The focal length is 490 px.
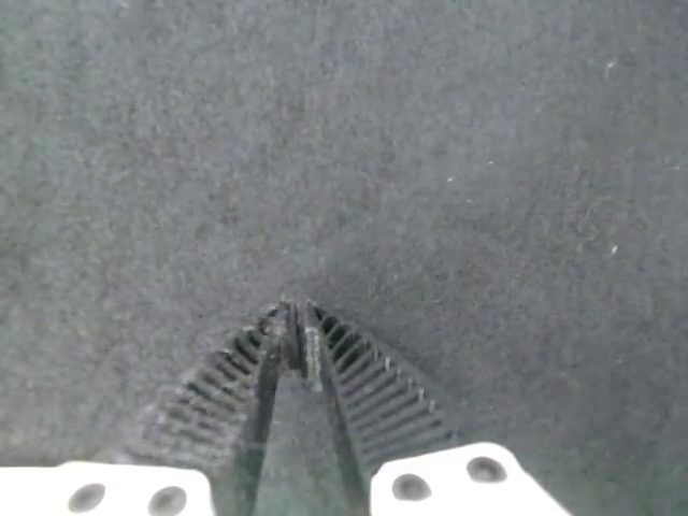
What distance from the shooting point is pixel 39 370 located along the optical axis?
0.132m

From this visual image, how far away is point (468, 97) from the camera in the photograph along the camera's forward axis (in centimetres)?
12.7

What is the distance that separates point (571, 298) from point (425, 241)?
0.043 meters

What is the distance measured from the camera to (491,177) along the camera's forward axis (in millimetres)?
130

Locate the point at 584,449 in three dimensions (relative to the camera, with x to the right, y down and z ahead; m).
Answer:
(0.069, 0.056, 0.138)

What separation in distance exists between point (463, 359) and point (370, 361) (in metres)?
0.041

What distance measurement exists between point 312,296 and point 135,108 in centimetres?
6.7

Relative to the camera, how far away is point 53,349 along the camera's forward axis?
0.131 m

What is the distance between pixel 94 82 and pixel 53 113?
0.044 feet

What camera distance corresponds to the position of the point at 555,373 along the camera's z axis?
13.6 centimetres

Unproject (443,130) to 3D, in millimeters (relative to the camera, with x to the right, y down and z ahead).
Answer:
(28, -31, 128)

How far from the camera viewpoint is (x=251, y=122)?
0.127 meters

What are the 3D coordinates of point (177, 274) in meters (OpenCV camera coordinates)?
(-0.043, 0.006, 0.130)

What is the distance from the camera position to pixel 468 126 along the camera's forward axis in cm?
12.8

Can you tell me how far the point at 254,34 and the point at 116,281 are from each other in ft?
0.241

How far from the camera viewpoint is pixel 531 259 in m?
0.132

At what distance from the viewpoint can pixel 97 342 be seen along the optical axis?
0.431 feet
